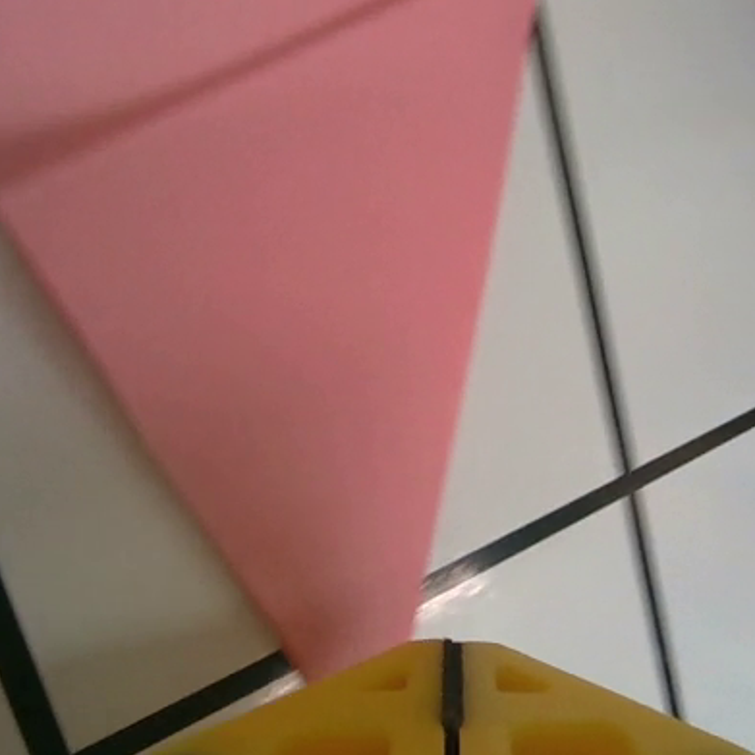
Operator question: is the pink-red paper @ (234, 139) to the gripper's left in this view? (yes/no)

yes

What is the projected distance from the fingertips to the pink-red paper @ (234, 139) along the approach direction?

1.4in

